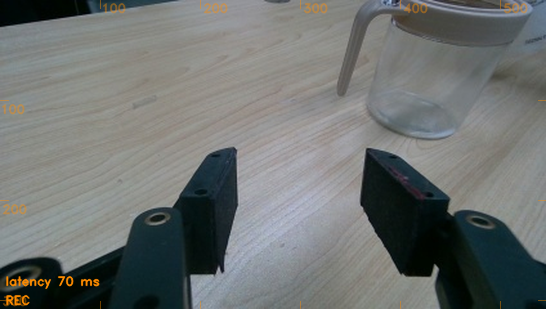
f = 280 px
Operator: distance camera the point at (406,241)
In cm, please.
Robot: 7.6 cm.
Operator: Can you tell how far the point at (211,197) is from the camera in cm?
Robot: 7.5 cm.
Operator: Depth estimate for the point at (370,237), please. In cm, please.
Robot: 21.4 cm.
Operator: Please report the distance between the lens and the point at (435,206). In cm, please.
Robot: 7.0 cm.
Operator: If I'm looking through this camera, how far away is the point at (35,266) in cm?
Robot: 5.7 cm.
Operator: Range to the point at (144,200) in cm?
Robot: 20.9 cm.
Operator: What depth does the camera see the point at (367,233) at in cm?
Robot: 21.6 cm.
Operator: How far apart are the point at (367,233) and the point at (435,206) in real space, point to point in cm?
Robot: 15.7 cm.
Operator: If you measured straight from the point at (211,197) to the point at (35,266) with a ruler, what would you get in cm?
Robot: 3.9 cm.
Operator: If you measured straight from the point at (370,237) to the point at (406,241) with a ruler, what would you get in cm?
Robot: 14.8 cm.
